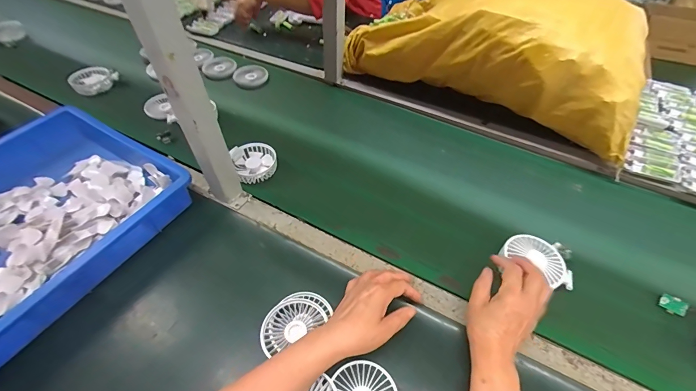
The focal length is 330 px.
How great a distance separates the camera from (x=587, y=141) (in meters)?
0.656

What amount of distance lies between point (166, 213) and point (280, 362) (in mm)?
330

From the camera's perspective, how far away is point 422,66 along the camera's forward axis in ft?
2.518

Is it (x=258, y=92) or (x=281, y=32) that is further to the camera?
(x=281, y=32)

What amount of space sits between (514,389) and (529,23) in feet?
2.064

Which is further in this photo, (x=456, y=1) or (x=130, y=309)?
(x=456, y=1)

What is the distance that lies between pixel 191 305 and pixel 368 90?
649mm

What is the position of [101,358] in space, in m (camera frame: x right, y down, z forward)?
(-0.330, 0.218, 0.442)

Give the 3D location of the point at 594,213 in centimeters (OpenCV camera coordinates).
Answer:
(46.1, 3.3, 61.9)

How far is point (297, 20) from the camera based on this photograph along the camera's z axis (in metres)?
1.084

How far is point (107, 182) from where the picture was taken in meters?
0.575

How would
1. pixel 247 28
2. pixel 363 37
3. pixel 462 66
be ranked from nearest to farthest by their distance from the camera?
pixel 462 66 < pixel 363 37 < pixel 247 28

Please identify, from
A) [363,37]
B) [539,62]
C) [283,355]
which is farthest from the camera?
[363,37]

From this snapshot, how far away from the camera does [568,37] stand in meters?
0.630

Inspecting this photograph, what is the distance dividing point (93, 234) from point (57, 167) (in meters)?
0.376

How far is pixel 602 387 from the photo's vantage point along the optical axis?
407 mm

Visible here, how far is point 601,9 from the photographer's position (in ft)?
2.107

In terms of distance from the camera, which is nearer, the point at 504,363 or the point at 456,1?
the point at 504,363

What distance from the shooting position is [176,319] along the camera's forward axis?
47.8 centimetres

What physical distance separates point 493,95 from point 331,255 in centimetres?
49.8

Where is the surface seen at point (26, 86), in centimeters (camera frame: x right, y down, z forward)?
(-104.1, -35.4, 107.2)

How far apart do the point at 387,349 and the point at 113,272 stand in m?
0.431

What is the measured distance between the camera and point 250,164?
0.649m
